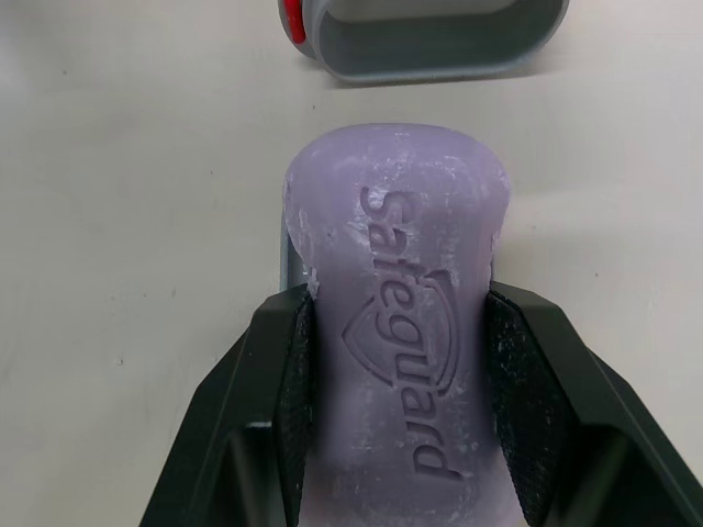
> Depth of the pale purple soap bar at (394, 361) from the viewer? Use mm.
79 millimetres
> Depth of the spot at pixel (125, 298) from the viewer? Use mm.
114 millimetres
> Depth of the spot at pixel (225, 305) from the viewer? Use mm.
112 millimetres
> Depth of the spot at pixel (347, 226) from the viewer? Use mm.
81 millimetres
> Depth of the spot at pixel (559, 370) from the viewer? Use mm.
62 millimetres
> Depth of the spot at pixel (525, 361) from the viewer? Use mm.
68 millimetres
